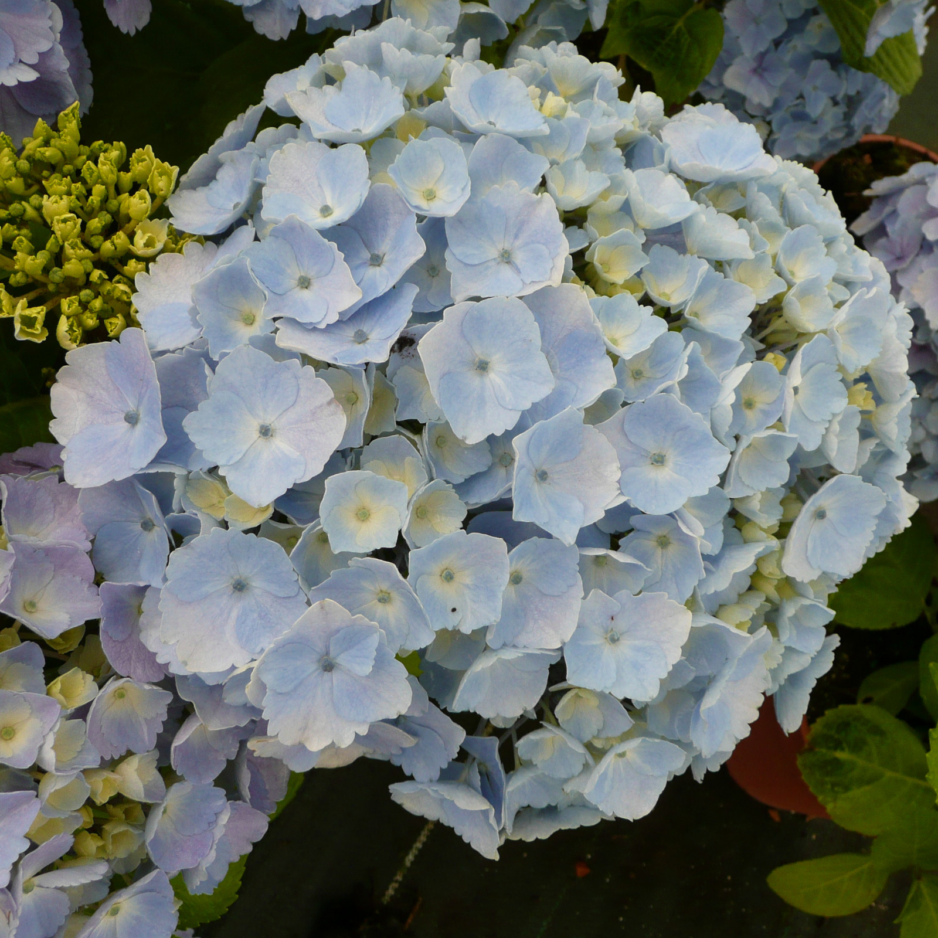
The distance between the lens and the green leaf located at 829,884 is 0.56 meters.
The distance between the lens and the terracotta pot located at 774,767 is 0.65 meters.
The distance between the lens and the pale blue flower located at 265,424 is 0.39 meters.
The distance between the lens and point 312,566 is 0.40 meters.
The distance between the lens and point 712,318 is 0.42 meters.
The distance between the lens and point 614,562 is 0.41 meters.
